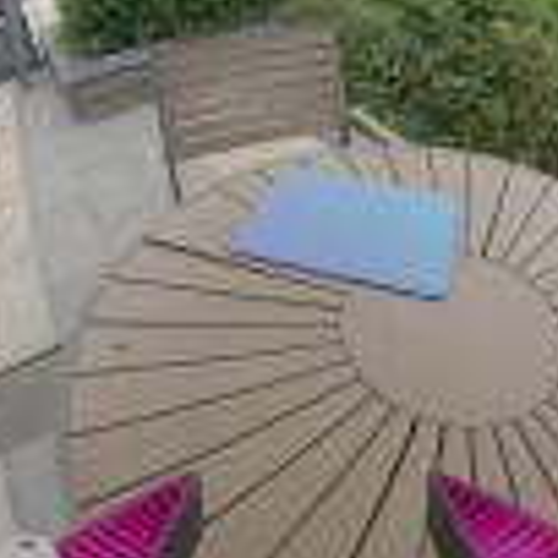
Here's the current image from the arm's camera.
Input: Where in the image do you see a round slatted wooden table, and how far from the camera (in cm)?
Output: column 309, row 402, 42.2 centimetres
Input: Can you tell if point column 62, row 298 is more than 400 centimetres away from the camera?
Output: no
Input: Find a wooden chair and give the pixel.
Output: column 248, row 90
